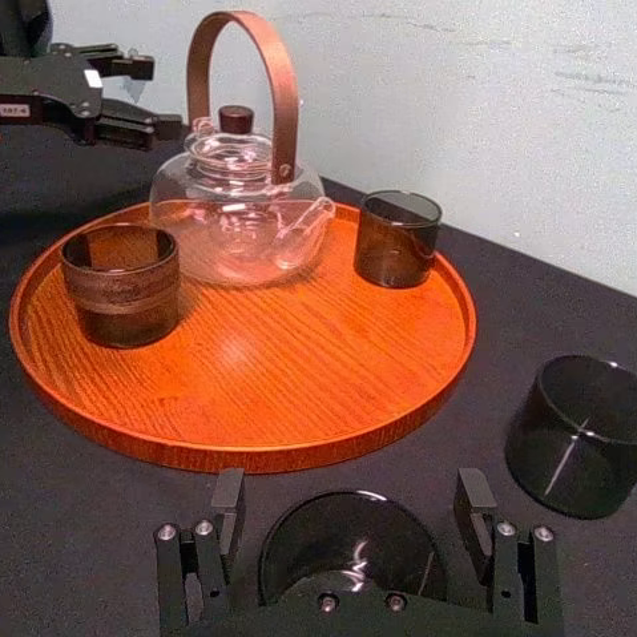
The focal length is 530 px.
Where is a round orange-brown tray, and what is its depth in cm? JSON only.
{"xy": [310, 371], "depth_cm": 34.1}
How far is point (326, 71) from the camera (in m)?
0.589
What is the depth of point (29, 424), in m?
0.287
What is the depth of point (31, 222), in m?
0.476
